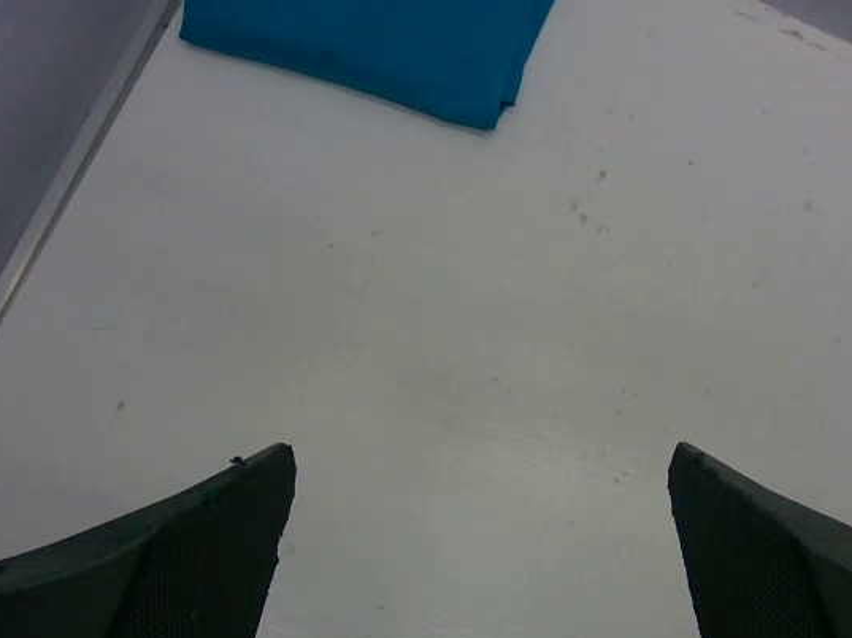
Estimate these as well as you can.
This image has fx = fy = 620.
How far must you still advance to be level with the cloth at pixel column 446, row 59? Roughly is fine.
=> around 14 in
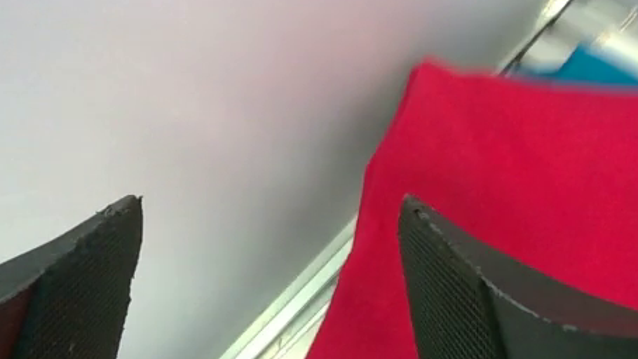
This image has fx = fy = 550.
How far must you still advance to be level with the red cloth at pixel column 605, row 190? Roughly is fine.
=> around 3 in
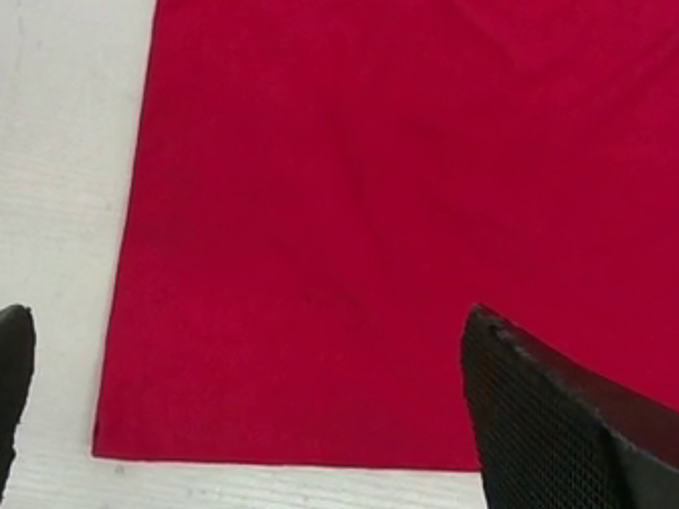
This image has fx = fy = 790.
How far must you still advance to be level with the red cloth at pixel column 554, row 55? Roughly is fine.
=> around 10 in
